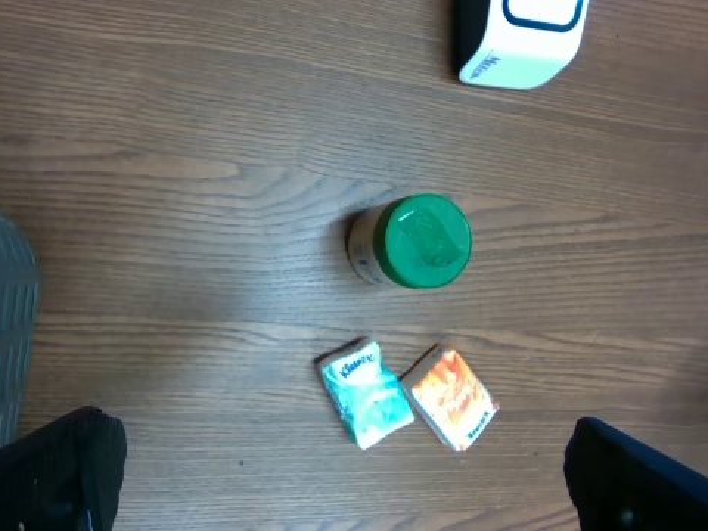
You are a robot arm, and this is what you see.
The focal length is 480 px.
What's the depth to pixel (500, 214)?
44.4 centimetres
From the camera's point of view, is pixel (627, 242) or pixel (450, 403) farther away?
pixel (627, 242)
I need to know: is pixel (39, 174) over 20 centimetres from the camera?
yes
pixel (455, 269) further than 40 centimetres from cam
no
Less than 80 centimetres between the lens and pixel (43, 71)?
yes
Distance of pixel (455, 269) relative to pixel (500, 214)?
13.7 centimetres
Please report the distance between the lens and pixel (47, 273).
33.2 centimetres
